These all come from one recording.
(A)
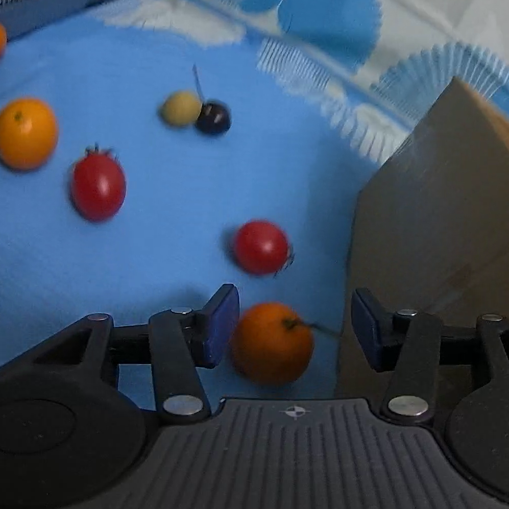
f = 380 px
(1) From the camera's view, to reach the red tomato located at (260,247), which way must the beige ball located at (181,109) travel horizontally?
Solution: right
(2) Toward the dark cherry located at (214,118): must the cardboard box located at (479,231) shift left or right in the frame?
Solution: left
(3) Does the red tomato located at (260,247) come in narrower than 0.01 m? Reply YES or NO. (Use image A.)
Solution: NO
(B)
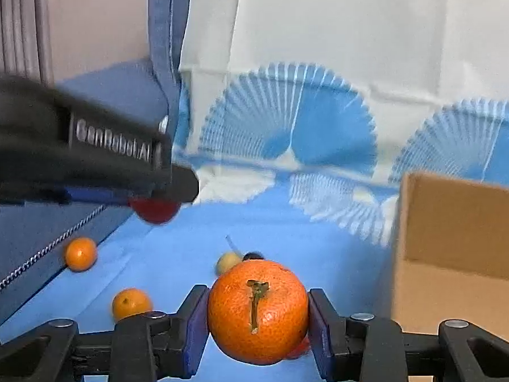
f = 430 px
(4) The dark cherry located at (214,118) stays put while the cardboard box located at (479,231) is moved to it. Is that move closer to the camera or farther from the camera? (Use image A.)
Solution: farther
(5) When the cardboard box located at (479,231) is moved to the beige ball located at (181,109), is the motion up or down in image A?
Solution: up
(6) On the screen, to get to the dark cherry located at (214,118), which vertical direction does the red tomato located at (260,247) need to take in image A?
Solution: up
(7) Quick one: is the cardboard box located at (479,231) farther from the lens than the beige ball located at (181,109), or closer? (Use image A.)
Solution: closer
